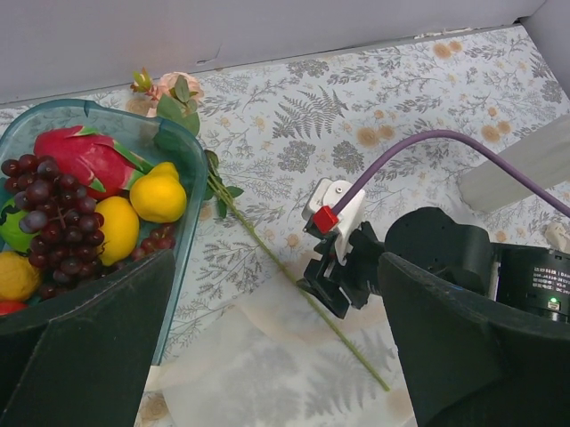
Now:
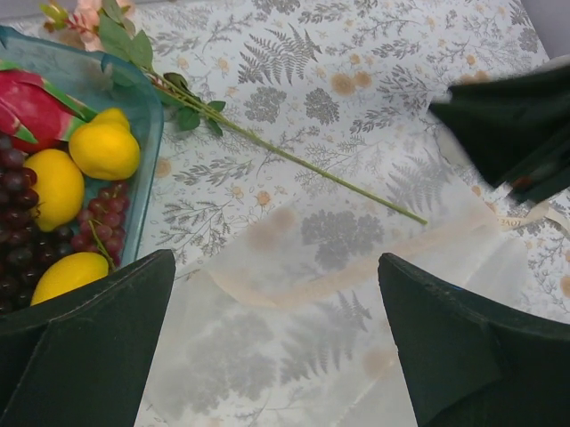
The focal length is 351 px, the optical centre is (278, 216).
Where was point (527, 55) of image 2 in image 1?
[551, 105]
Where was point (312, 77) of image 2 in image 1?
[339, 132]
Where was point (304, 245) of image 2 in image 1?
hidden
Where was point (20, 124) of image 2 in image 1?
[94, 177]
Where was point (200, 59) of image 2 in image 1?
[240, 118]
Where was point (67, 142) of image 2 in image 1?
[128, 191]
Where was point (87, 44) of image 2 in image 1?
[151, 109]
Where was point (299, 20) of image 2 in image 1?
[328, 82]
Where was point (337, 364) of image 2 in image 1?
[361, 402]
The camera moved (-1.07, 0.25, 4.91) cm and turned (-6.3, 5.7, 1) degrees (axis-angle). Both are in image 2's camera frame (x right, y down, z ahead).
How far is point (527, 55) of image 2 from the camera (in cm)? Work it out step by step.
Same point in image 1: (551, 105)
Lens distortion: small
With the camera's turn undone = (551, 105) rotated by (6.3, -5.7, -1) degrees = (506, 66)
Shift in x = 506 - 527 = -21 px
Pixels from centre = 506 - 278 = 228 px
Depth = (focal length * move right - pixels from centre * move ahead) / shift = (351 * (-1.07) - 228 * 4.91) / (-21) = (-375.57 - 1119.48) / (-21) = -1495.05 / (-21) = 71.2 cm
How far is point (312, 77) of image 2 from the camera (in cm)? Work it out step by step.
Same point in image 1: (339, 132)
Lens distortion: small
With the camera's turn undone = (339, 132) rotated by (6.3, -5.7, -1) degrees = (303, 90)
Shift in y = 90 - 77 = 13 px
Pixels from centre = 90 - 216 = -126 px
Depth = (focal length * move down - pixels from centre * move ahead) / shift = (351 * 0.25 - (-126) * 4.91) / 13 = (87.75 - (-618.66)) / 13 = 706.41 / 13 = 54.3 cm
